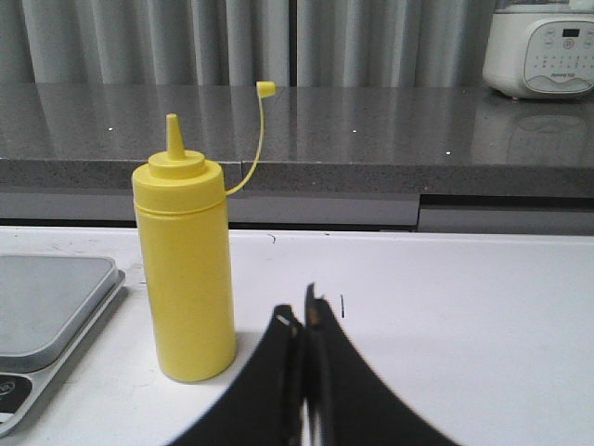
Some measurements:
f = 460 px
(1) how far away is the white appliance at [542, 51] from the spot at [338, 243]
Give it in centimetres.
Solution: Somewhere around 60 centimetres.
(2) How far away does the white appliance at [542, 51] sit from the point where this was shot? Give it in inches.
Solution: 34 inches, roughly.
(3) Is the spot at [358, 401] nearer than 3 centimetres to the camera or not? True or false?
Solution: False.
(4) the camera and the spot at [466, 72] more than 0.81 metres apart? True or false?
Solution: True.
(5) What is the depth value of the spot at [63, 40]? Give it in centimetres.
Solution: About 115 centimetres.
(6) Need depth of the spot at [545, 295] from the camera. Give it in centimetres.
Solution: Approximately 46 centimetres.
